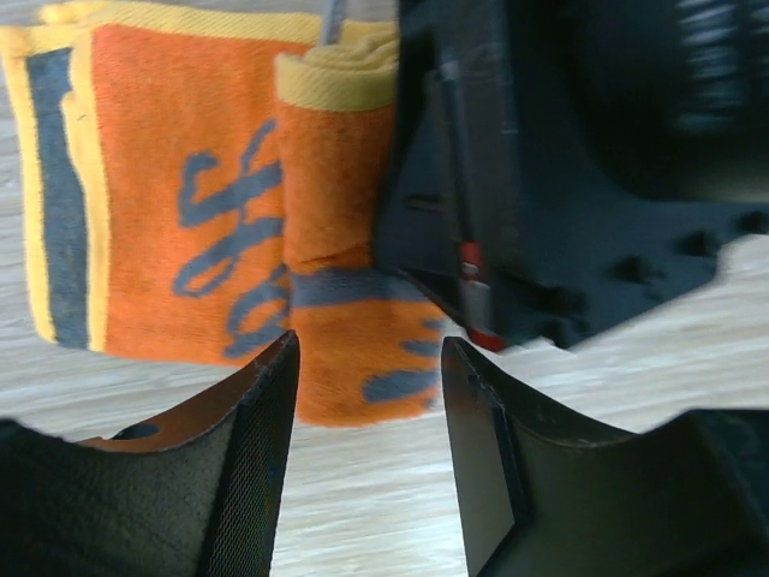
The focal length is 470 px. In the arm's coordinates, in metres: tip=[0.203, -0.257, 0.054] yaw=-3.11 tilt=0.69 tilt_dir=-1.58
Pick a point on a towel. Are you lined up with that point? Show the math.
Towel: at (204, 147)
Spot straight below the gripper: (373, 333)
Offset right in the picture ≈ -0.059 m
Offset up in the picture ≈ 0.065 m
Picture right, in the arm's axes = (cos(yaw), sin(yaw)) = (cos(-3.11), sin(-3.11)) = (-1.000, -0.032)
Picture up, in the arm's axes = (-sin(yaw), cos(yaw)) = (0.032, -1.000)
Move = offset right * picture right + offset up * picture up = -0.059 * (-1.000, -0.032) + 0.065 * (0.032, -1.000) = (0.061, -0.063) m
New position = tip + move = (0.203, -0.257) + (0.061, -0.063) = (0.264, -0.320) m
Distance to move = sqrt(0.061^2 + (-0.063)^2) = 0.088 m
Lined up (within 0.02 m)? 0.088 >= 0.02, so no
